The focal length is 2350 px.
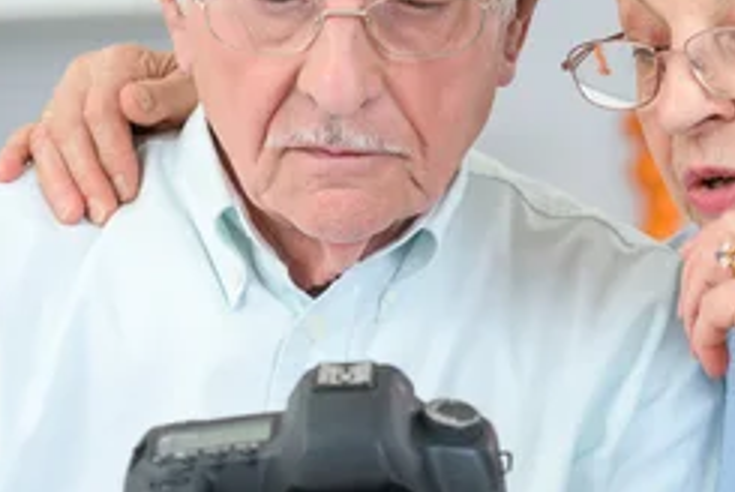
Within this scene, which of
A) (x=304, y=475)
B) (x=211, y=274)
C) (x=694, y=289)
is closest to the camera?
(x=304, y=475)

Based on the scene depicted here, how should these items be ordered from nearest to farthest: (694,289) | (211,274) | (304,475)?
(304,475) < (694,289) < (211,274)

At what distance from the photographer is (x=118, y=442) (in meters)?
1.50

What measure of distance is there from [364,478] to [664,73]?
492 millimetres

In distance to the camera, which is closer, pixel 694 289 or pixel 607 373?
pixel 694 289

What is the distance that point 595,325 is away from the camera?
153 cm

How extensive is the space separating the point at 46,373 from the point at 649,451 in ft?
1.26

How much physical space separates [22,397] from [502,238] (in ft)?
1.09

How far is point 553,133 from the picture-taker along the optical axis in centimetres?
411

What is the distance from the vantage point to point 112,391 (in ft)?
4.92

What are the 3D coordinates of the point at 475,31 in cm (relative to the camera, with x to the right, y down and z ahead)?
(7, -13, 141)

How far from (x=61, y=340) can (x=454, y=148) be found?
28 centimetres

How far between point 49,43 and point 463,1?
2.97 metres

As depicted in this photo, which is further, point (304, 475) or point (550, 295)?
point (550, 295)

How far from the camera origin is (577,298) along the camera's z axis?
154 centimetres

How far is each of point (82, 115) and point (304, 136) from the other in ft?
0.75

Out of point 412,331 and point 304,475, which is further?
point 412,331

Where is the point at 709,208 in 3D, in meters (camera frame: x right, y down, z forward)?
(0.20, -0.02, 1.40)

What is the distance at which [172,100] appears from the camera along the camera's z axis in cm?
159

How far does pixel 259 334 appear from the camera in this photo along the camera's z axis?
59.0 inches

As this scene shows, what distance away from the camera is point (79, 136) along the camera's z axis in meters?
1.56

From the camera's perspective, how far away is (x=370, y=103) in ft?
4.56

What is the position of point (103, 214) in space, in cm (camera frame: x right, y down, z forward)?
(-17, -2, 153)
